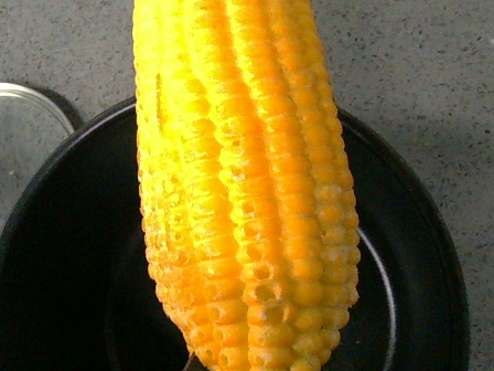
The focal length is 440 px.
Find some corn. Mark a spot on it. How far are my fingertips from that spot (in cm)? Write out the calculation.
Where the fingertips would meet: at (260, 339), depth: about 10.0 cm
Corn: at (244, 191), depth: about 8.0 cm
Forward = object depth - fingertip depth = 8.0 - 10.0 = -2.0 cm
Right of the fingertips: about -0.5 cm
Down from the fingertips: about -3.1 cm
Straight-line distance = sqrt(forward^2 + right^2 + down^2) = sqrt((-2.0)^2 + (-0.5)^2 + (-3.1)^2) = 3.7 cm
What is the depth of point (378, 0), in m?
0.234
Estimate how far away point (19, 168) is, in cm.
27.9
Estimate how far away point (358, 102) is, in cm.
22.5
